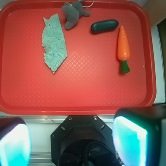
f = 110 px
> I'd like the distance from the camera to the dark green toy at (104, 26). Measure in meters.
0.277 meters.
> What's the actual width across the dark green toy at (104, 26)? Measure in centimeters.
2.6 centimeters.
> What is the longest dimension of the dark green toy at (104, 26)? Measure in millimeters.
71 millimeters.
